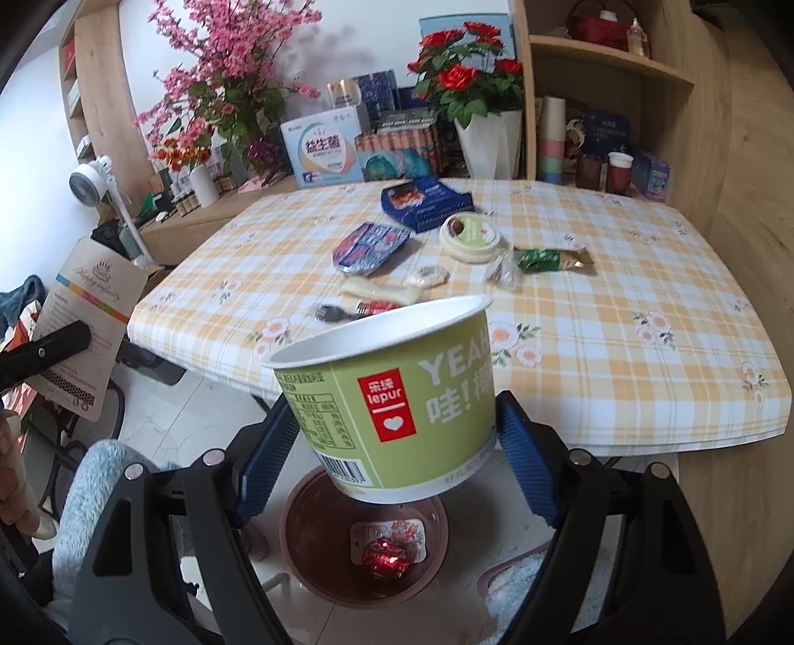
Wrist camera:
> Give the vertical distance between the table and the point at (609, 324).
Its height is 0.0 inches.
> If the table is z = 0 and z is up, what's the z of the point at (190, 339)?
Its height is 0.0 inches.
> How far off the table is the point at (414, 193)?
Its height is 1.0 inches.
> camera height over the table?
The camera is at 9.3 inches.
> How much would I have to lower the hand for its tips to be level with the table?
I'd estimate 4.8 inches.
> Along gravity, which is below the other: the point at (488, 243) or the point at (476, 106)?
It's the point at (488, 243).
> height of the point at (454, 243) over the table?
It's 1.2 inches up.
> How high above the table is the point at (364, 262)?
Its height is 0.9 inches.
